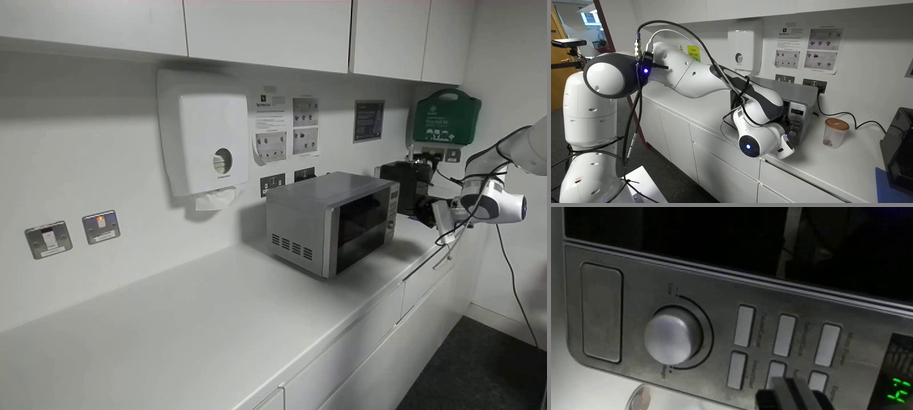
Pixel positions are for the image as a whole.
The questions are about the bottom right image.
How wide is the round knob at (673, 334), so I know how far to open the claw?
3.3 centimeters
